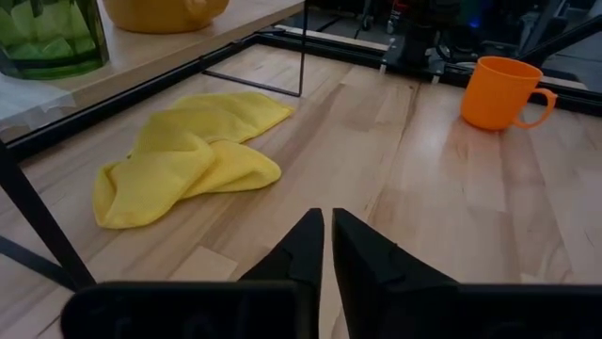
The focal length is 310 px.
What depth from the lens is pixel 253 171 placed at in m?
0.33

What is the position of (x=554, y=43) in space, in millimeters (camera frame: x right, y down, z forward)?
(444, -228, 532)

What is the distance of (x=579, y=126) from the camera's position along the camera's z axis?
51.5 centimetres

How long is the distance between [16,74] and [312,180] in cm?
26.6

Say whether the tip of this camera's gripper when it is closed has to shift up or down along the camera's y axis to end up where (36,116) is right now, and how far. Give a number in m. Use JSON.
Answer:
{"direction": "up", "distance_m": 0.050}

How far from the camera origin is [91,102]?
0.20 meters

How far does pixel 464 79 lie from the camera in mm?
608

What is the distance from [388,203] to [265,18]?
0.842 ft

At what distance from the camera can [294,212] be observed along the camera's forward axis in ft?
1.05

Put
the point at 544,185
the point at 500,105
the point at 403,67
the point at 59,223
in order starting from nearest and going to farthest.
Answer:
the point at 59,223 → the point at 544,185 → the point at 500,105 → the point at 403,67

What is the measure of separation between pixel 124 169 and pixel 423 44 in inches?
22.49

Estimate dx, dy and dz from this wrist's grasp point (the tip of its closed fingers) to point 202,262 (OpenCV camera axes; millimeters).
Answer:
(-98, 59, 157)

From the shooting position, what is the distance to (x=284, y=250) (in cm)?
7.2

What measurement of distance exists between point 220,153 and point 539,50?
59.7 centimetres

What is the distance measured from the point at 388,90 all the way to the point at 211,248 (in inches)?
17.58

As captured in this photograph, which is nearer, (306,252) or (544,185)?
(306,252)

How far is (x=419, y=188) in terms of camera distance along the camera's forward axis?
364 millimetres

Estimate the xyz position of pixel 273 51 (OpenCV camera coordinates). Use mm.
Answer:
(-69, -282, 705)

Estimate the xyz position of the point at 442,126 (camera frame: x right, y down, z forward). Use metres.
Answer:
(0.222, -0.074, 0.483)

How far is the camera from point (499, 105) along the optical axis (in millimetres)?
453

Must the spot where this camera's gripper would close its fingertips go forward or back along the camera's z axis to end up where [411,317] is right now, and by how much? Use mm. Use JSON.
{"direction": "back", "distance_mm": 62}

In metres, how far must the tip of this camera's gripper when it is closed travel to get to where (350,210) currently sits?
0.22

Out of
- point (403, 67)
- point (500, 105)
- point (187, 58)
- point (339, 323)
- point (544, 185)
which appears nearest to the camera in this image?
point (339, 323)

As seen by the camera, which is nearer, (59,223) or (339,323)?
(339,323)

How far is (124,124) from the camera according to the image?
426 millimetres

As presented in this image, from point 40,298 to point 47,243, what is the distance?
7.4 centimetres

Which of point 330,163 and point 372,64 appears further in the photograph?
point 372,64
